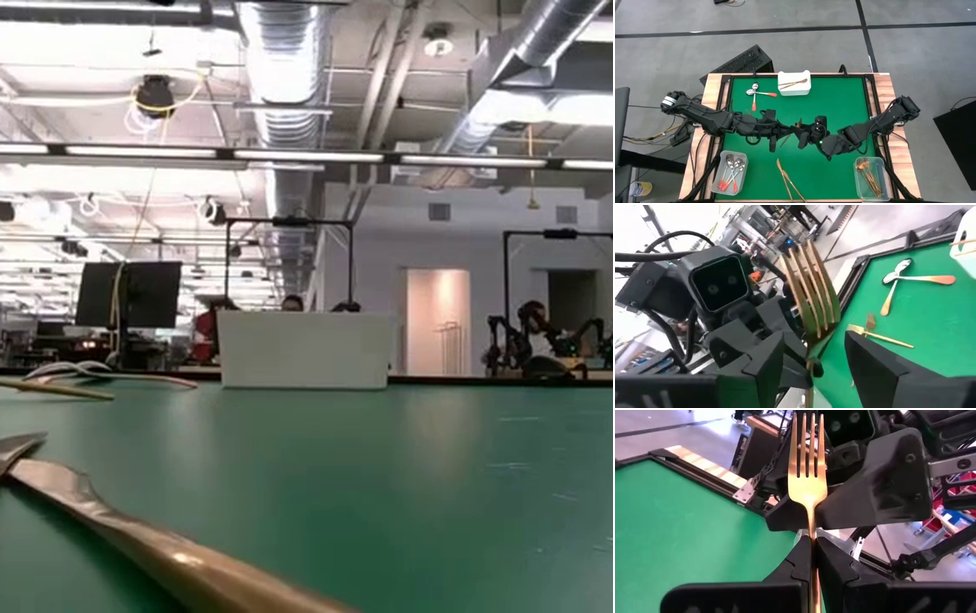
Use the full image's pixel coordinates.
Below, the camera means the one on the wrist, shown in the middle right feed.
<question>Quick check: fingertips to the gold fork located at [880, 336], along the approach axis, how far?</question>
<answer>31.5 cm</answer>
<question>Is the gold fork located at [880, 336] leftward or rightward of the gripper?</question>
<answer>right</answer>
